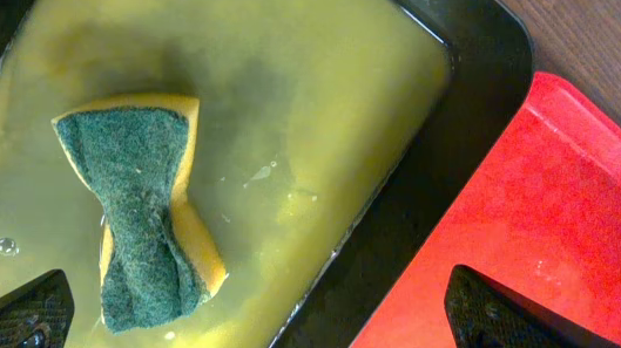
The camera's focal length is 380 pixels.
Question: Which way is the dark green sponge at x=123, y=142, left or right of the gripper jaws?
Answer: left

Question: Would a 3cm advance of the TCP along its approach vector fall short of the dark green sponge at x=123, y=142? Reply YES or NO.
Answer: YES

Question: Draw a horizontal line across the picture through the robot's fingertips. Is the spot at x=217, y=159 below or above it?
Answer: above

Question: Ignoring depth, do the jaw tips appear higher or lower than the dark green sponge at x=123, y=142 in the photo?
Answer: lower

